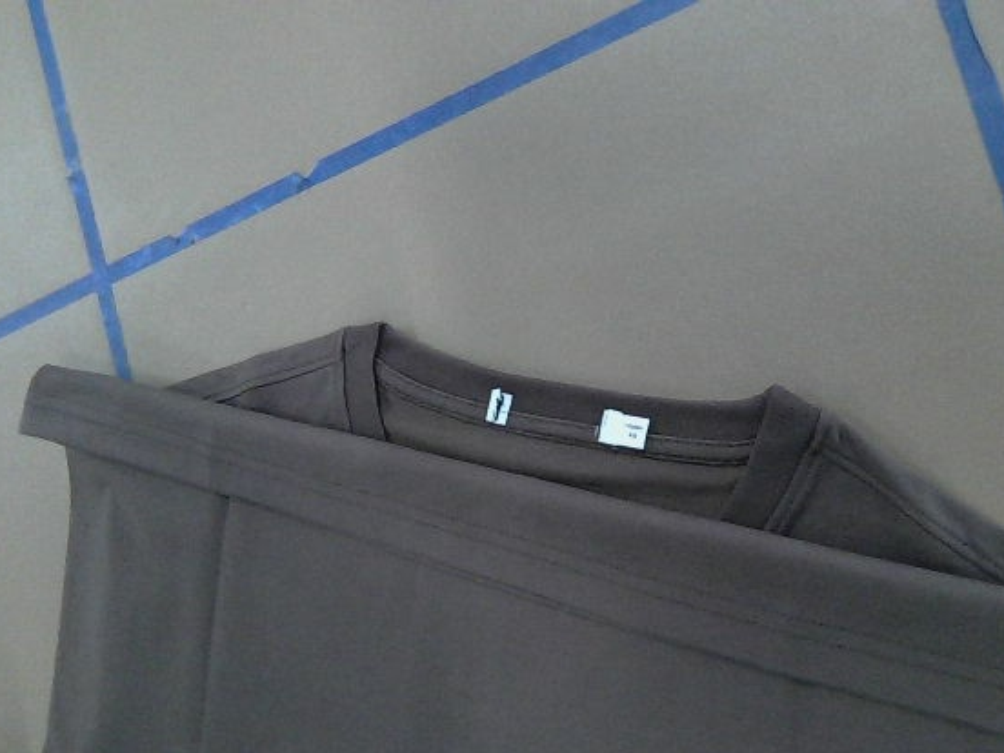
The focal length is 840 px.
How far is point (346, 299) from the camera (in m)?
0.37
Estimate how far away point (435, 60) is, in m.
0.35
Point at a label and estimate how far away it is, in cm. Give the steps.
Location: (619, 428)
Edges: (601, 424), (647, 434)
Size in the image = √((647 - 601)² + (434 - 424)²) = 47 px
True size ≈ 1.9 cm
Depth = focal length × true size / size in the image = 840 × 1.9 / 47 = 34.0 cm
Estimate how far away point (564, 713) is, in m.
0.33
